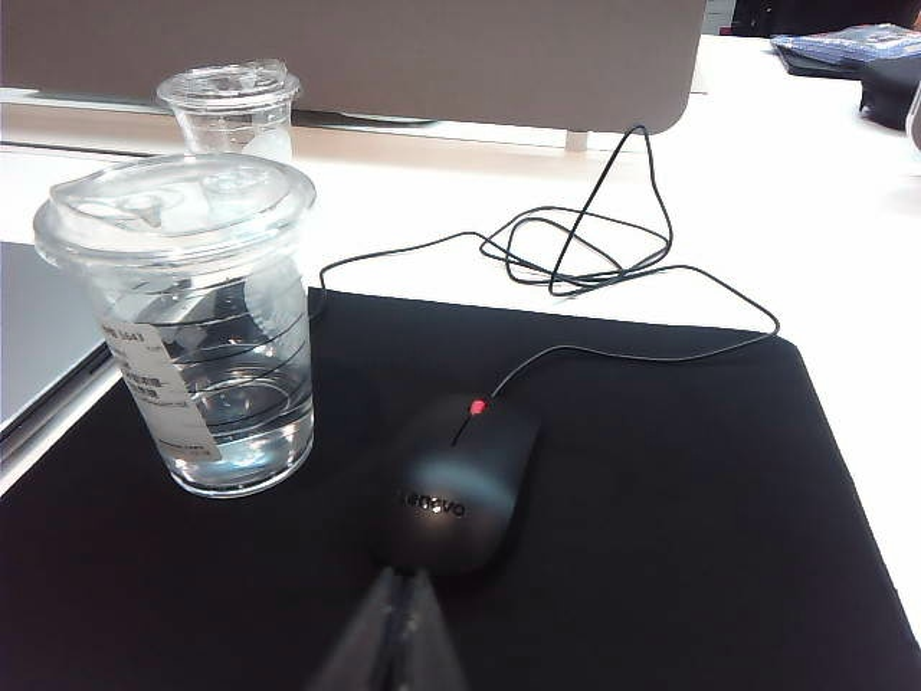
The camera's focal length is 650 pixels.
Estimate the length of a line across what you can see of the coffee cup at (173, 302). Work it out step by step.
Real span: about 13.3 cm
Endpoints: (171, 475), (175, 155)
Span in the image = sqrt((175 - 171)^2 + (475 - 155)^2) = 320 px
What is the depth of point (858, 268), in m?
0.477
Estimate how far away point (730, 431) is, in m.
0.326
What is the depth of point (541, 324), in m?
0.403
